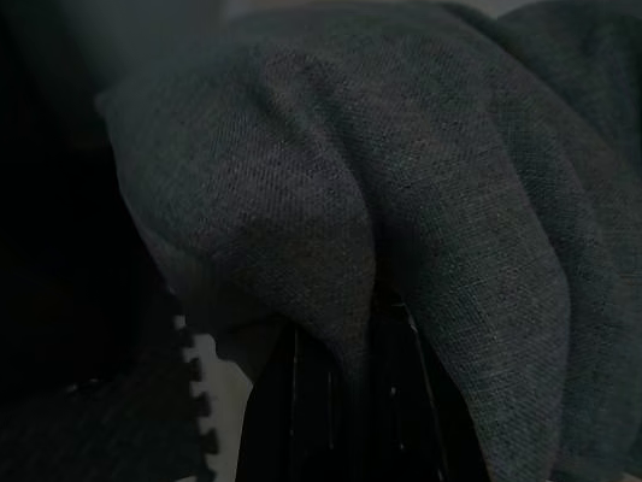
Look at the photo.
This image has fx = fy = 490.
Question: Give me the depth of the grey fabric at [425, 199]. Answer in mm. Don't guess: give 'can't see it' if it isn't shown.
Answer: 92

